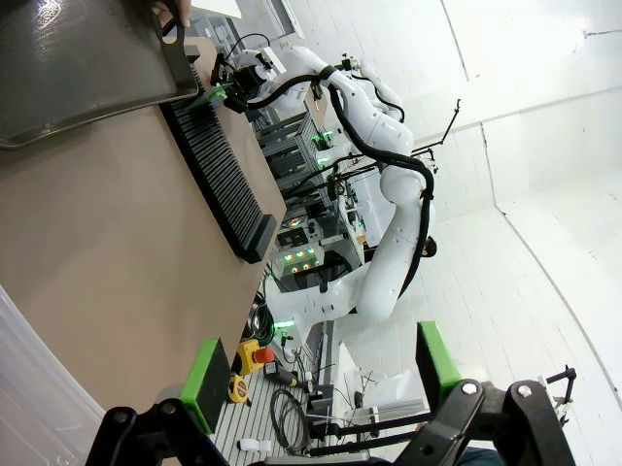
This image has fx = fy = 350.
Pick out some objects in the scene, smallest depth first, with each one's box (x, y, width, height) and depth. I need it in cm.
black ribbed rack: [160, 97, 117, 166]; 66.9 cm
yellow tape measure: [228, 375, 23, 31]; 74.5 cm

